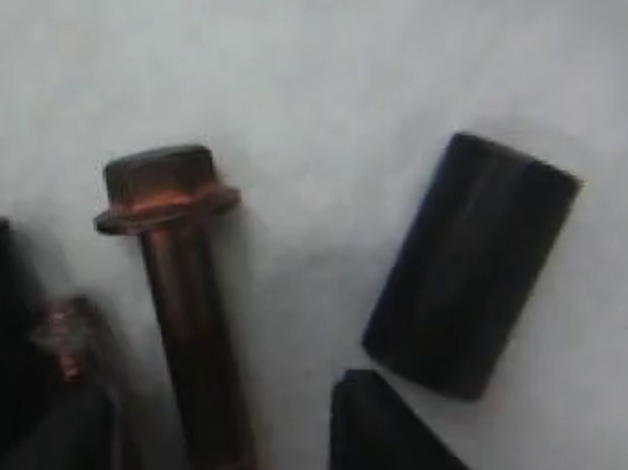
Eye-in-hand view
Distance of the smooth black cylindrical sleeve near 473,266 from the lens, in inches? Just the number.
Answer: 4.8
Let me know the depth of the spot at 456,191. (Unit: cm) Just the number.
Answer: 12.4
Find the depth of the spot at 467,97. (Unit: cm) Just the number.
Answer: 13.0
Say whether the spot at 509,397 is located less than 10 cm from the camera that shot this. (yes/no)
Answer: no
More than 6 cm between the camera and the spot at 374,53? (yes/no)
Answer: yes
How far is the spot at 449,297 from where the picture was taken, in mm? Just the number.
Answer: 124
